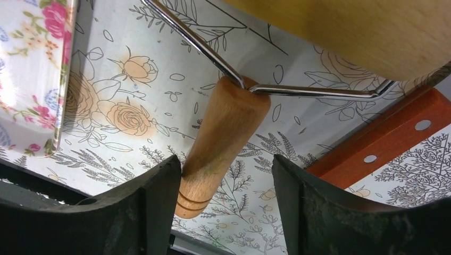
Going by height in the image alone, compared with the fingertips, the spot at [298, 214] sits lower.
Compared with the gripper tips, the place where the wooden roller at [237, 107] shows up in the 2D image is higher.
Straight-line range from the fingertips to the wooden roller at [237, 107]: 5.7 centimeters.
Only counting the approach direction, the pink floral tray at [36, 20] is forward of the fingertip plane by 3.0 centimeters.
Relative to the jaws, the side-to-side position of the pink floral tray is 9.2 centimeters to the left.
